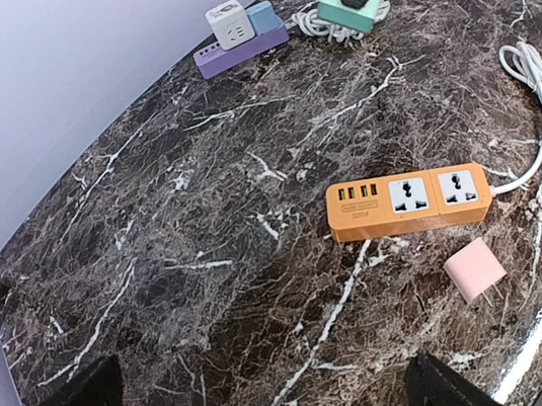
Q: Give the vector from the gripper fingertips to the orange power strip in cm, in the camera frame with x right, y down, z forward.
A: 16.8, -5.3, 19.4
